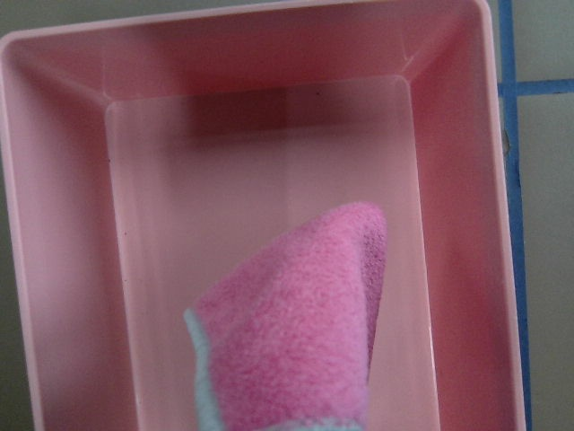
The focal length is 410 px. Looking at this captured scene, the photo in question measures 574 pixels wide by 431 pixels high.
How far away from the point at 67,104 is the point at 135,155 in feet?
0.191

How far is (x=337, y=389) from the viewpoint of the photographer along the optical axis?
5.07 inches

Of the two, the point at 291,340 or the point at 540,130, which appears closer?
the point at 291,340

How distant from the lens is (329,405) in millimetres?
124

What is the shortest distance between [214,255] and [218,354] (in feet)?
0.542

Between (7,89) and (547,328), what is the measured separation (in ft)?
1.247

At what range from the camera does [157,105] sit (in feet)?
0.988

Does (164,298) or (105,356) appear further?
(164,298)

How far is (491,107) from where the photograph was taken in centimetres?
20.6

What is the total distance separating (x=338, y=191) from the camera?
0.998ft

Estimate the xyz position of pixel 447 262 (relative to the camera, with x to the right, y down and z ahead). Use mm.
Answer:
(105, 32, 273)

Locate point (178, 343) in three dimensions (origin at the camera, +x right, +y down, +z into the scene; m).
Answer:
(-0.081, 0.095, 0.306)

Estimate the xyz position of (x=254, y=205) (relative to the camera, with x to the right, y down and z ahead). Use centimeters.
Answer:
(-2.5, -0.7, 30.4)

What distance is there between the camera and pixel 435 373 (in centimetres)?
30.9

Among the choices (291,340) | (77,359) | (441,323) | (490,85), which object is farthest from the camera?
(441,323)

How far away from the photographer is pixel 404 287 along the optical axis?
0.307 m

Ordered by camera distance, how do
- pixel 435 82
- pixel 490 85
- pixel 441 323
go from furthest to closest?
pixel 441 323, pixel 435 82, pixel 490 85

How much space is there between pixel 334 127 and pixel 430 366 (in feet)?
0.627

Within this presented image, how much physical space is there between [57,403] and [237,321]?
5.46 inches

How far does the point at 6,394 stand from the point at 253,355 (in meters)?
0.274

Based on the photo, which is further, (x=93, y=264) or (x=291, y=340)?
(x=93, y=264)

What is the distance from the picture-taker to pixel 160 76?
267 millimetres

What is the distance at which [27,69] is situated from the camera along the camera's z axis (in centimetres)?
21.8
